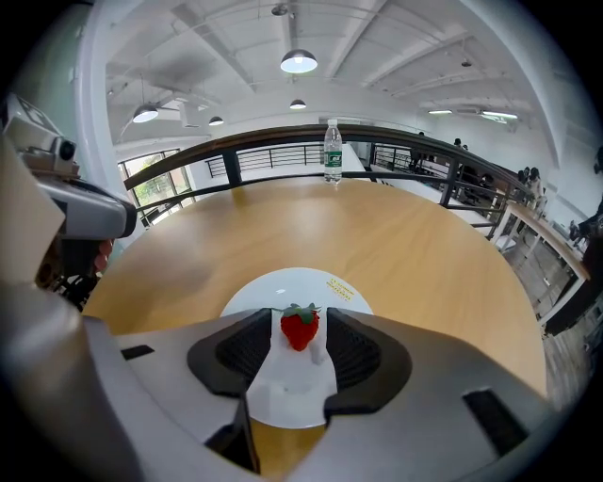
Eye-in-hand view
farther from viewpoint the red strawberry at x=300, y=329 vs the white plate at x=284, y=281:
The white plate
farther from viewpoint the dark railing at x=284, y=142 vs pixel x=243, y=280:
The dark railing at x=284, y=142
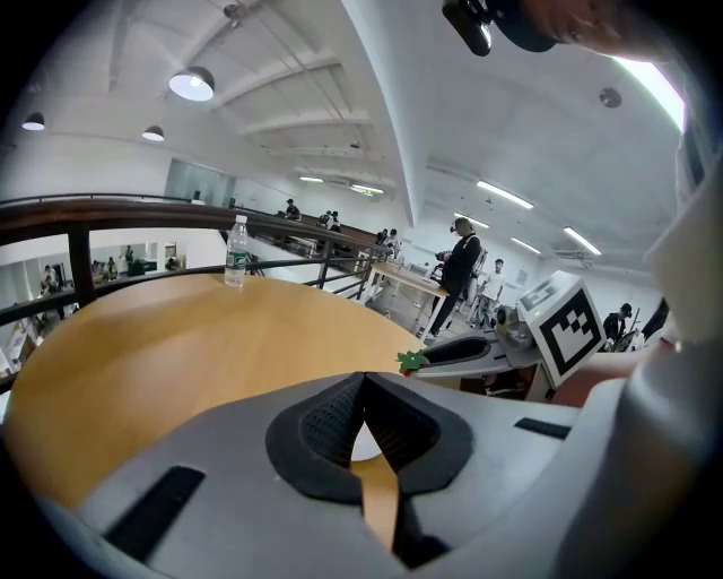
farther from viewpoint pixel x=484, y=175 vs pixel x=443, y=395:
Pixel x=484, y=175
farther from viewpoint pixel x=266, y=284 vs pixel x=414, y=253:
Pixel x=414, y=253
